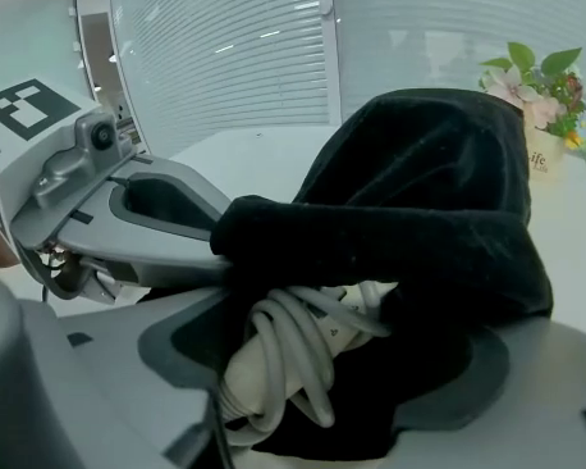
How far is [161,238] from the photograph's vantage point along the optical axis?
0.09 m

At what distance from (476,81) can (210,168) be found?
60.5 cm

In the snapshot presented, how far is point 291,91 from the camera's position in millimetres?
423

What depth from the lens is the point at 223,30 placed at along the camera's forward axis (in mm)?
358

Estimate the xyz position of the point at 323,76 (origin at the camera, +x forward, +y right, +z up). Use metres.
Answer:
(0.361, 0.064, 0.376)

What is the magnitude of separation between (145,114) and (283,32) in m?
0.87

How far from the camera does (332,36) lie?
0.925 ft

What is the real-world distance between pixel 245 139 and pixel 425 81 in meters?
0.47

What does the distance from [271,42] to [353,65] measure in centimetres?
22.8

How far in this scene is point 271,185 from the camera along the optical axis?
0.27 m

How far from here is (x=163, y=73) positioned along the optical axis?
0.55 m

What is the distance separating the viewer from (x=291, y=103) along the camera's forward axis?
447mm

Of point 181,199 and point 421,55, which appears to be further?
point 421,55

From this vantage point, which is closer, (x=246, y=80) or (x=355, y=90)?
(x=355, y=90)

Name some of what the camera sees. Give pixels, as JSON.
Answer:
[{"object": "bag", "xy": [430, 180]}]

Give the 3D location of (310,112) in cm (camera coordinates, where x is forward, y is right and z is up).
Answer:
(44.3, 4.0, 32.1)

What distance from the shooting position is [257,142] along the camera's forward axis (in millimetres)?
422

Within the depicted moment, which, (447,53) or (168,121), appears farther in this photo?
(168,121)
